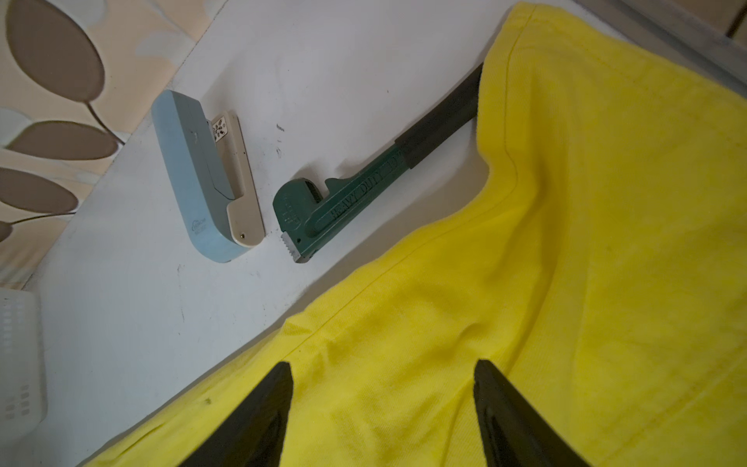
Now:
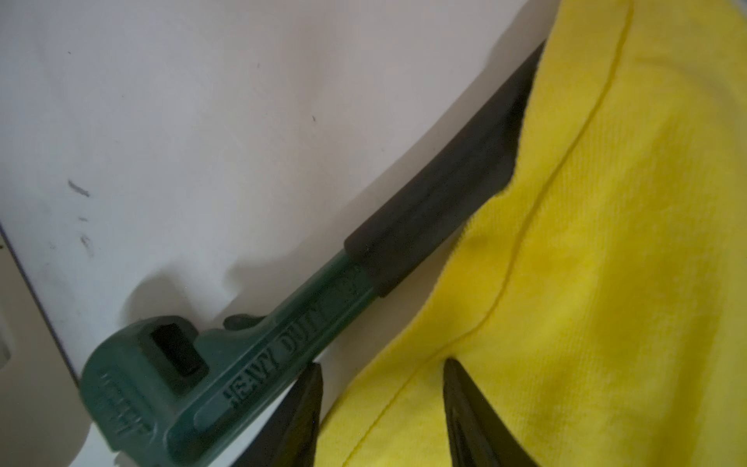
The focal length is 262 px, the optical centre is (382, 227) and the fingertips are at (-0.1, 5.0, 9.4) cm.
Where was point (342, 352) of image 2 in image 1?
[388, 204]
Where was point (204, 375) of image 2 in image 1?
[324, 200]
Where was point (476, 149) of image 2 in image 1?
[454, 97]
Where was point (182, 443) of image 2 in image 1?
[310, 229]
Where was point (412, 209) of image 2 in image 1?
[425, 123]
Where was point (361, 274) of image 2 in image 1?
[400, 153]
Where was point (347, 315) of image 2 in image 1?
[391, 173]
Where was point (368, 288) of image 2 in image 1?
[403, 161]
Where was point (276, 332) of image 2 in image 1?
[358, 181]
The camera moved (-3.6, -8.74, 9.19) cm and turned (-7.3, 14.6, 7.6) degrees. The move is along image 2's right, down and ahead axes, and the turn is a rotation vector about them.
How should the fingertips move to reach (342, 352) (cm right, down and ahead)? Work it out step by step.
Same point in image 1: (388, 204)
Lens distortion: small
Without the rotation = (388, 204) rotated by (7.3, -14.6, -7.6) degrees = (314, 172)
Parallax in y = 172 - 352 = -180 px
Pixels from centre = 172 - 227 = -55 px
Depth = (focal length · move down - pixels from centre · move ahead) / parallax = (262 · (-8.74) - (-55) · 9.19) / (-180) = (-2289.88 - (-505.45)) / (-180) = -1784.43 / (-180) = 9.9 cm
Right of the camera ≈ -1.5 cm
Down from the camera ≈ 4.4 cm
Offset = (right, down, depth) - fingertips = (-1.5, 4.4, 9.9) - (-0.1, 5.0, 9.4) = (-1.4, -0.6, 0.5) cm
Is that point where the fingertips would close? maybe
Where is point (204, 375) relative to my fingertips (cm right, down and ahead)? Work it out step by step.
Same point in image 1: (324, 200)
Lens distortion: small
Without the rotation = (324, 200) rotated by (7.3, -14.6, -7.6) degrees = (240, 175)
Parallax in y = 175 - 375 = -200 px
Pixels from centre = 175 - 227 = -52 px
Depth = (focal length · move down - pixels from centre · move ahead) / parallax = (262 · (-8.74) - (-52) · 9.19) / (-200) = (-2289.88 - (-477.88)) / (-200) = -1812 / (-200) = 9.1 cm
Right of the camera ≈ -6.2 cm
Down from the camera ≈ 4.8 cm
Offset = (right, down, depth) - fingertips = (-6.2, 4.8, 9.1) - (-0.1, 5.0, 9.4) = (-6.1, -0.2, -0.3) cm
Is that point where the fingertips would close? no
